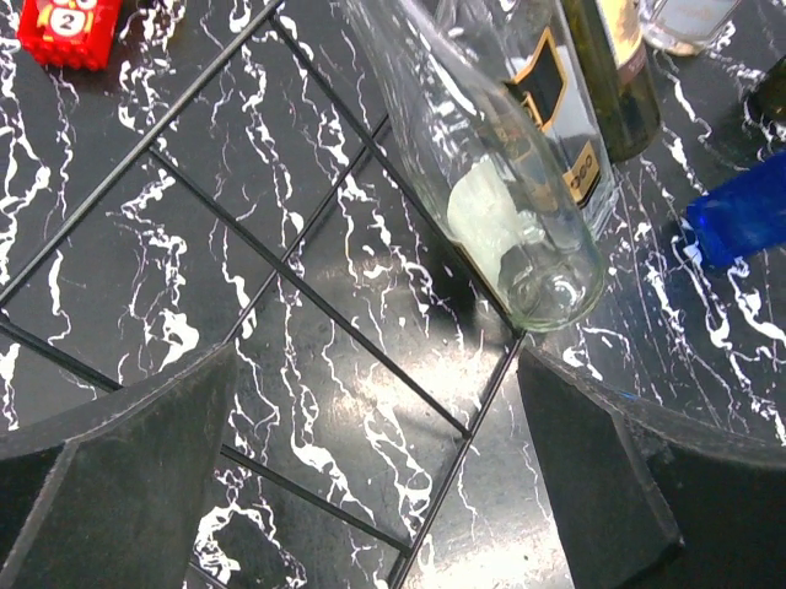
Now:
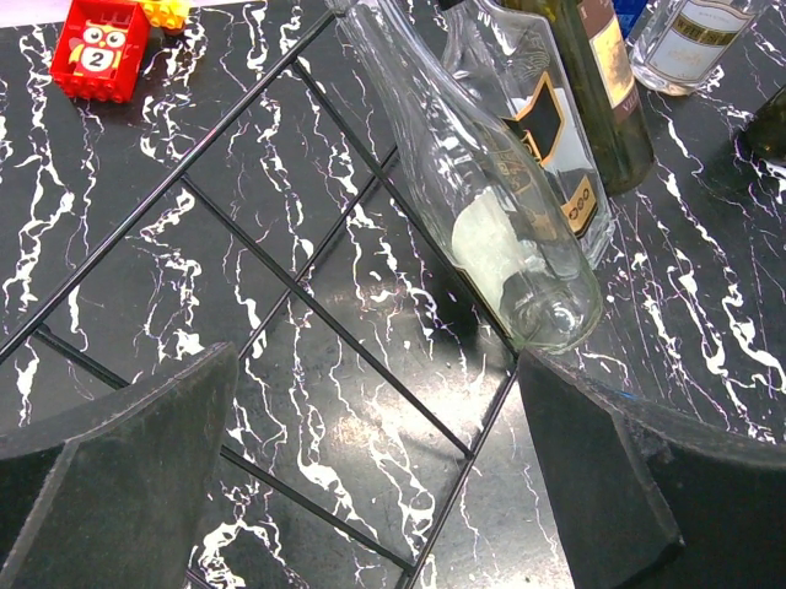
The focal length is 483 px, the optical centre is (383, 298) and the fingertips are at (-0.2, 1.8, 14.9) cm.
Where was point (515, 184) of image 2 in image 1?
[514, 152]
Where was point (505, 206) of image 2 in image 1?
[503, 176]
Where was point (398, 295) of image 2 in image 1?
[392, 270]
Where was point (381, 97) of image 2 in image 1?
[371, 60]
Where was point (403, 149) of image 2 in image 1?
[395, 115]
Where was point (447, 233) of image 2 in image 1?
[442, 205]
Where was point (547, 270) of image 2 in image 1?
[547, 242]
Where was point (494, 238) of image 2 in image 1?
[492, 210]
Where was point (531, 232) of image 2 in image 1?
[531, 203]
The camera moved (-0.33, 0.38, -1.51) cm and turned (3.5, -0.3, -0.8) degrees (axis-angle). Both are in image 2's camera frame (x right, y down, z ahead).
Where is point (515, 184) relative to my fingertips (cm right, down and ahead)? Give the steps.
Match in image 1: (514, 152)
Lens distortion: small
Without the rotation = (514, 152) rotated by (-3.5, 0.3, 0.8) degrees = (516, 185)
Shift in x = 516 - 515 = 1 px, too small to triangulate
Depth by eye ≈ 29.9 cm
Right of the camera = (x - centre x) * depth / focal length = (515 - 383) * 29.9 / 483 = 8.2 cm
Down from the camera = (y - centre y) * depth / focal length = (184 - 298) * 29.9 / 483 = -7.1 cm
Offset = (right, down, depth) - fingertips = (8.2, -7.1, 29.9) - (-0.2, 1.8, 14.9) = (8.4, -8.9, 15.0) cm
Would the fingertips close on that exact spot? no
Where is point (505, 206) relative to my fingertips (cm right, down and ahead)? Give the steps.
Match in image 1: (503, 176)
Lens distortion: small
Without the rotation = (503, 176) rotated by (-3.5, 0.3, 0.8) degrees = (506, 208)
Shift in y = 208 - 206 = 2 px, too small to triangulate
Depth by eye ≈ 30.0 cm
Right of the camera = (x - centre x) * depth / focal length = (505 - 383) * 30.0 / 483 = 7.6 cm
Down from the camera = (y - centre y) * depth / focal length = (206 - 298) * 30.0 / 483 = -5.7 cm
Offset = (right, down, depth) - fingertips = (7.6, -5.7, 30.0) - (-0.2, 1.8, 14.9) = (7.8, -7.5, 15.1) cm
Would the fingertips close on that exact spot? no
